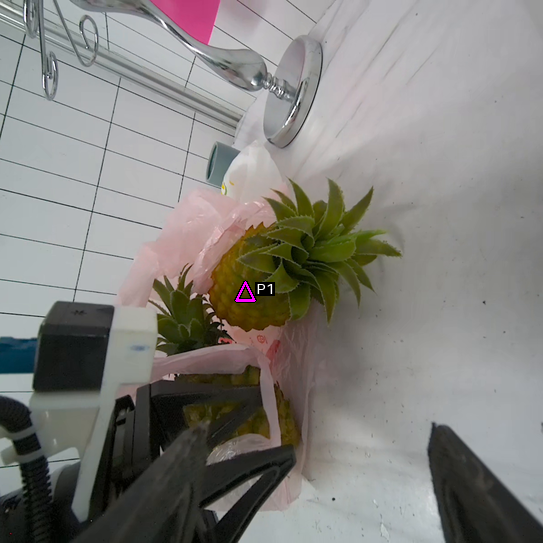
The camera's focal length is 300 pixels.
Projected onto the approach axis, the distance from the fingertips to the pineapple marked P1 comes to 168 mm.
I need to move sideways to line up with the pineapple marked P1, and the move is 64 mm to the left.
